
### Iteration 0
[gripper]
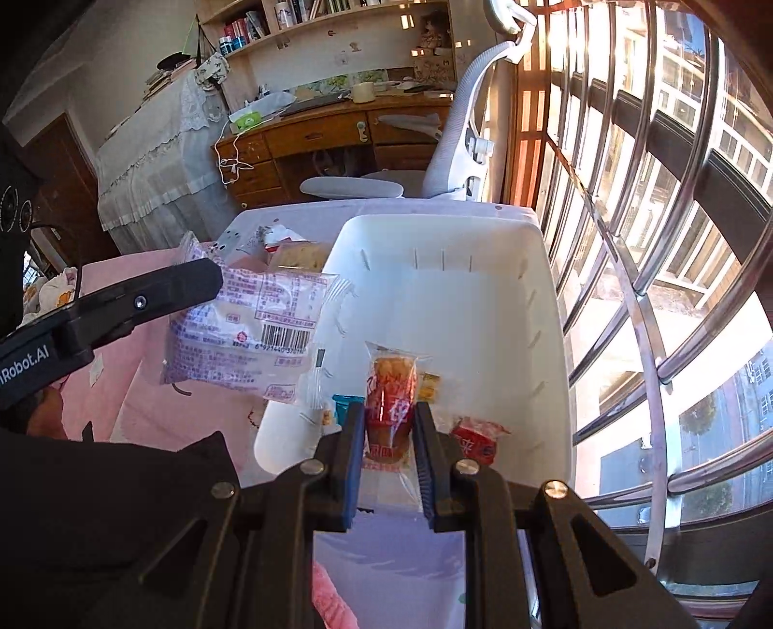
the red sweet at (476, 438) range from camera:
24.2 cm

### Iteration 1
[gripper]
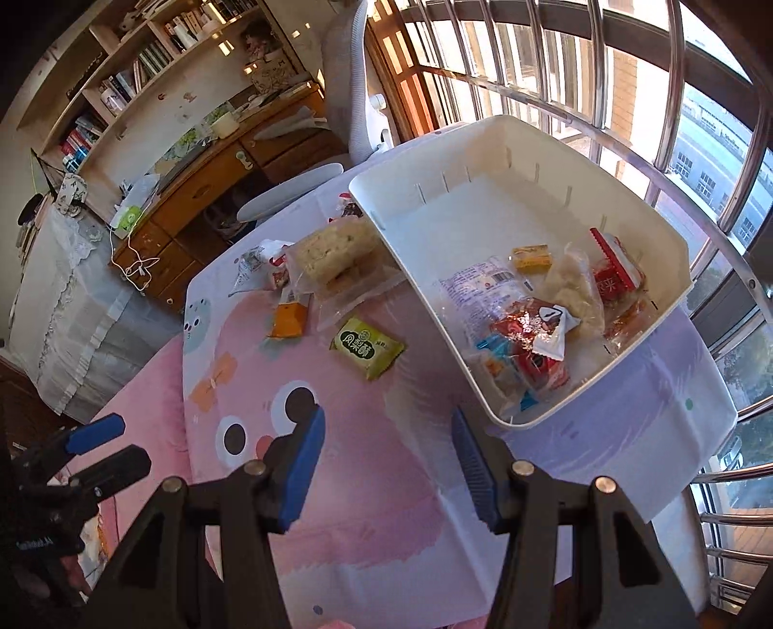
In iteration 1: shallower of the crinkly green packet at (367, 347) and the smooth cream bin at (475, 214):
The crinkly green packet
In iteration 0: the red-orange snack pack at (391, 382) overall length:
4.7 cm
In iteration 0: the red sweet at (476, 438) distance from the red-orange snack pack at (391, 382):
16.1 cm
